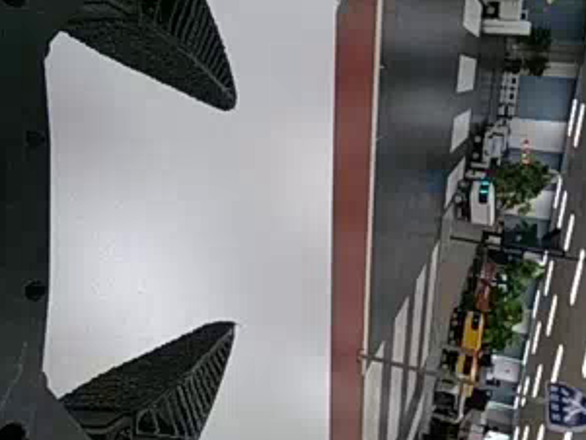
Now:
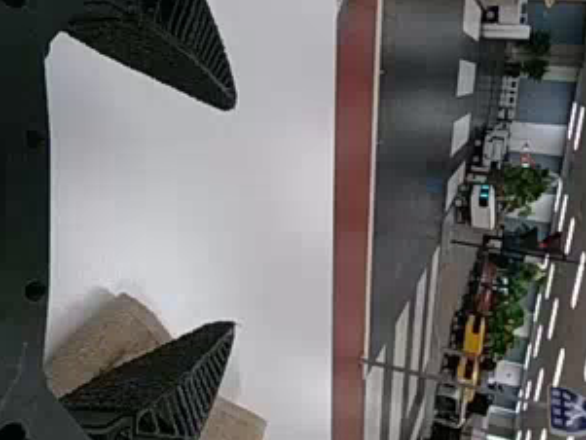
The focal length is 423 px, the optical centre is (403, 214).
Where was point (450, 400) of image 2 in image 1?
[449, 395]
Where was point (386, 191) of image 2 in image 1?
[385, 187]
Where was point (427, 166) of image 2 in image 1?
[427, 164]
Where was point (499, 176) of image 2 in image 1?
[498, 172]
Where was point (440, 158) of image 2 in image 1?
[440, 154]
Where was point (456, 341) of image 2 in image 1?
[455, 337]
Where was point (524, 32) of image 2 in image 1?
[525, 28]
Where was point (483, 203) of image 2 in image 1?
[483, 199]
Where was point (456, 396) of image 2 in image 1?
[455, 391]
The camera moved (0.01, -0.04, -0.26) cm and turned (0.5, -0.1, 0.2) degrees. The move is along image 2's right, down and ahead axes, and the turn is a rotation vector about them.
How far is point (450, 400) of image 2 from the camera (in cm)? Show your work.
Match in image 1: (449, 395)
Lens distortion: small
Corrected for the turn = (449, 395) rotated by (-0.5, 0.1, -0.2) degrees = (451, 399)
Shift in x = 451 - 450 = 1 px, too small to triangulate
Depth by eye ~ 815.5 cm
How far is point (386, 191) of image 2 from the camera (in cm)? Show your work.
Match in image 1: (385, 187)
Lens distortion: small
Corrected for the turn = (385, 187) rotated by (-0.5, 0.1, -0.2) degrees = (386, 191)
Shift in x = 386 - 386 = 0 px, too small to triangulate
Depth by eye ~ 381.3 cm
